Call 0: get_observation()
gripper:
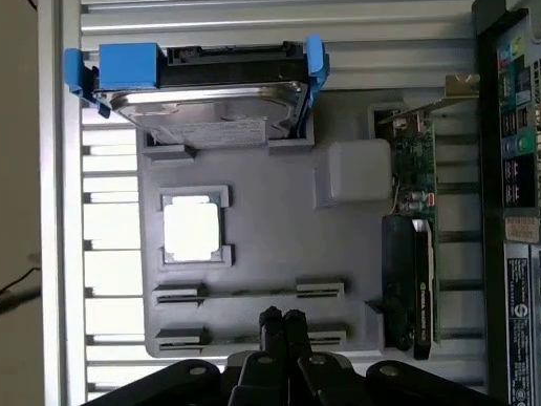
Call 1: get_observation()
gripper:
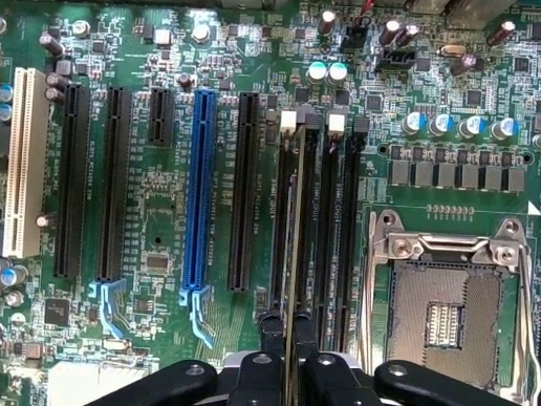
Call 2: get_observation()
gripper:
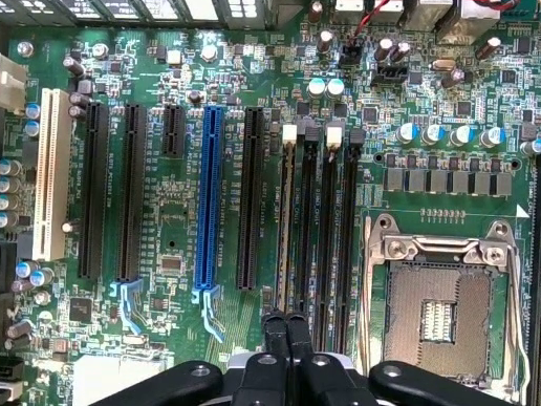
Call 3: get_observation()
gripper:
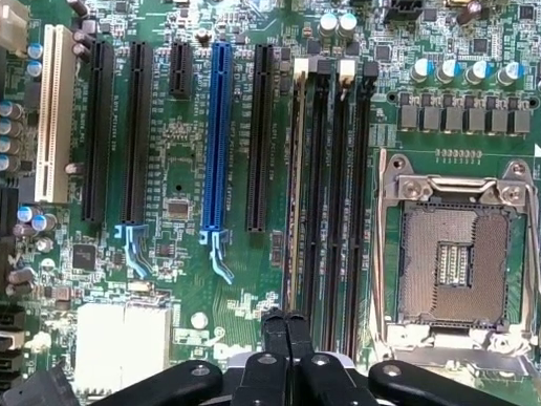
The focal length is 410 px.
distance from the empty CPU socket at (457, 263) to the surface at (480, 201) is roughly 3 centimetres
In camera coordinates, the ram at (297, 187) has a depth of 20 centimetres.
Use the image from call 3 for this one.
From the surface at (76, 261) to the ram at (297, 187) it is 12 centimetres.
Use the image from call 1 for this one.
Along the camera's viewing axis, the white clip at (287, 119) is 18 centimetres out.
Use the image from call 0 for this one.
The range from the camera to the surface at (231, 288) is 33 centimetres.
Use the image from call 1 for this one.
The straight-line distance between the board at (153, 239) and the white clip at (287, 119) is 8 centimetres.
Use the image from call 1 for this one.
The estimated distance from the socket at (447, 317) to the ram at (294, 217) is 8 centimetres.
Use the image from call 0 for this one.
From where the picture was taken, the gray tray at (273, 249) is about 33 centimetres away.
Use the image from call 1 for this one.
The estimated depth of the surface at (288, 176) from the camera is 19 centimetres.
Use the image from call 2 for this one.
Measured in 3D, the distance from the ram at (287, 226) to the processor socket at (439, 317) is 9 centimetres.
